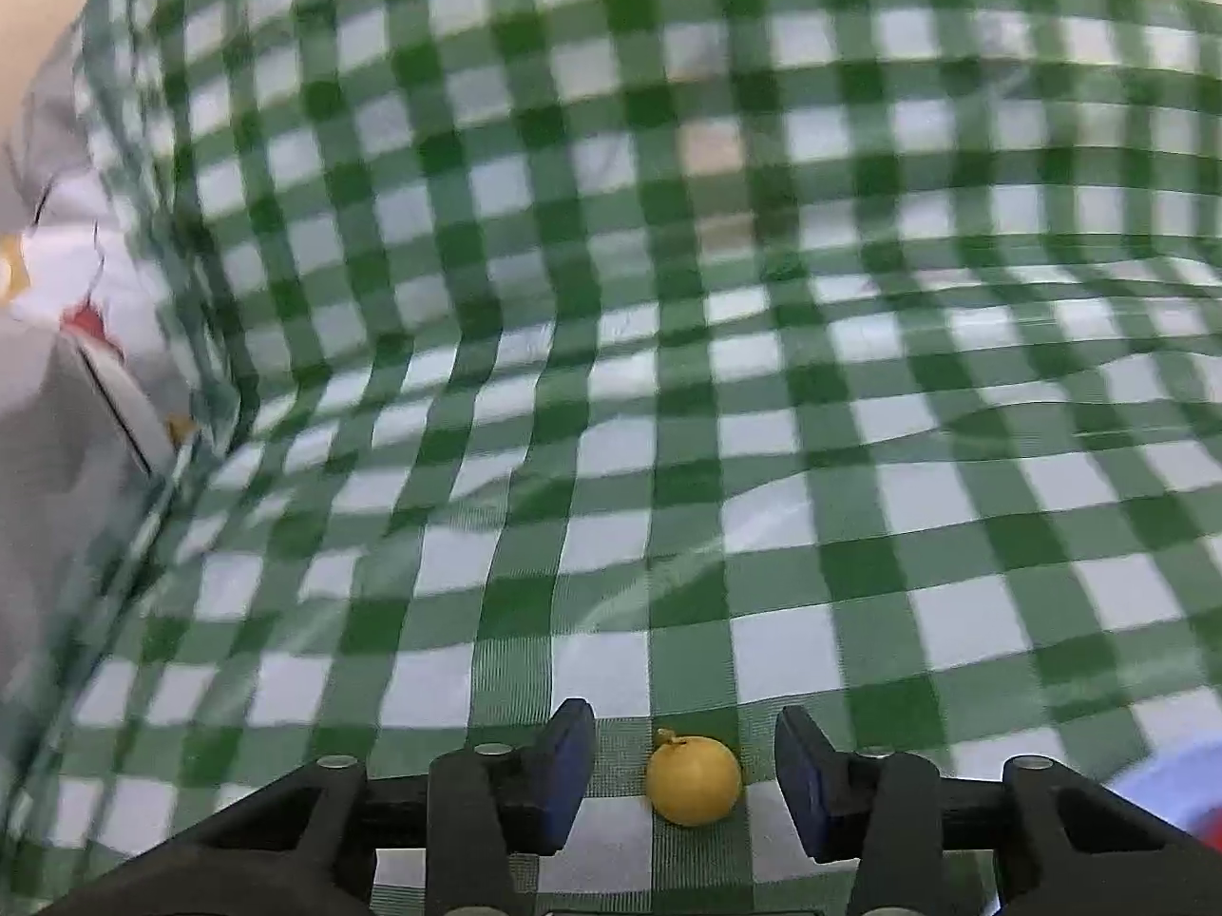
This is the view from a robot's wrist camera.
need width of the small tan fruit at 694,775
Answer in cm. 2.7 centimeters
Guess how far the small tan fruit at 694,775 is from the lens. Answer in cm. 18.8 centimeters
